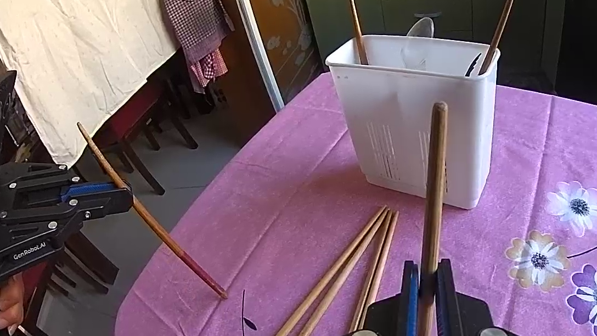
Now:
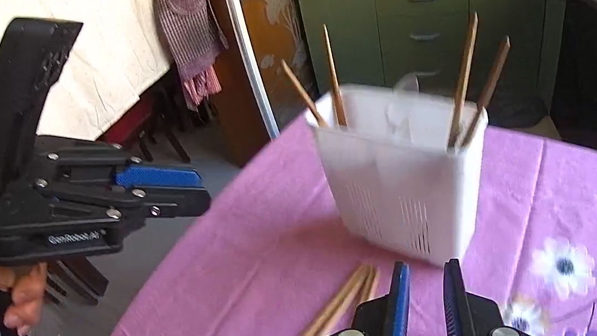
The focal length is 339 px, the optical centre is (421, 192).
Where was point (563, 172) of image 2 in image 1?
[572, 124]
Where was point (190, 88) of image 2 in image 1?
[196, 71]
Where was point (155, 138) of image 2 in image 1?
[160, 127]
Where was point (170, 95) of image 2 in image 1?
[175, 84]
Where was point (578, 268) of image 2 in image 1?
[592, 209]
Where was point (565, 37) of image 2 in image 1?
[568, 11]
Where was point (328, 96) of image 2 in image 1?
[349, 40]
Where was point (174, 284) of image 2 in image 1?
[188, 243]
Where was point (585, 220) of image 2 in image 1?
[596, 166]
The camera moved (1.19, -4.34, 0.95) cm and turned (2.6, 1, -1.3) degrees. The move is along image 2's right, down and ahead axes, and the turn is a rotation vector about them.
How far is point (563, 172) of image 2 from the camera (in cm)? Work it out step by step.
Match in image 1: (572, 124)
Lens distortion: too large to triangulate
Estimated depth ≈ 43.0 cm
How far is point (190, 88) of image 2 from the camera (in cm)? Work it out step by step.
Match in image 1: (196, 71)
Lens distortion: too large to triangulate
Estimated depth ≈ 110.5 cm
